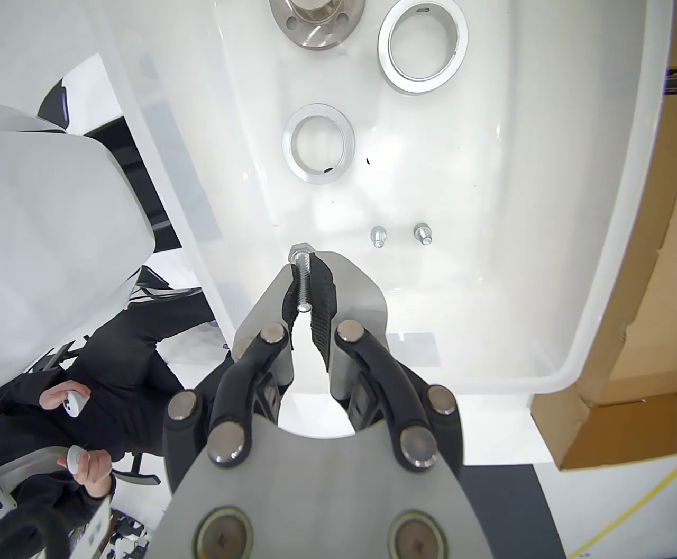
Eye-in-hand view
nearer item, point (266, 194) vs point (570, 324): point (570, 324)
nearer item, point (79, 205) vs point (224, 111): point (224, 111)
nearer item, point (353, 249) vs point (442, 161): point (442, 161)
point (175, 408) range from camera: 0.068 metres
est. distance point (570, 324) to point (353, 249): 0.148 metres
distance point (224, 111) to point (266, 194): 0.063 metres
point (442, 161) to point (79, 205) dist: 0.302 metres
